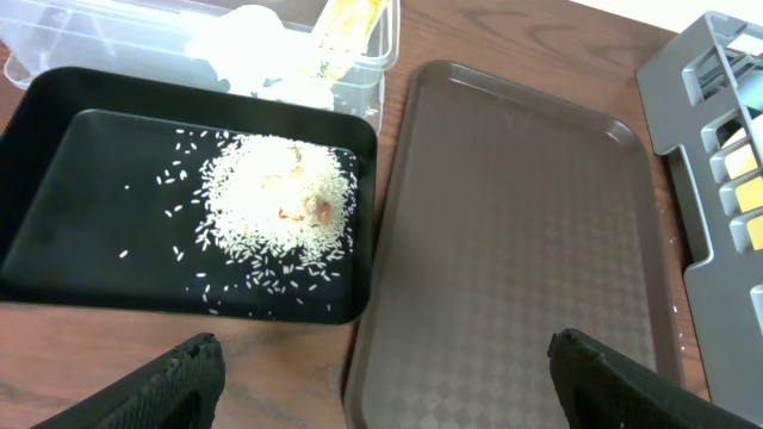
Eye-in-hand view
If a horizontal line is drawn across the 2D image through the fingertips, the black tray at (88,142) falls above it.
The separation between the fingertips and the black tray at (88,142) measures 348mm.
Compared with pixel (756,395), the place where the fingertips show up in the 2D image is higher.
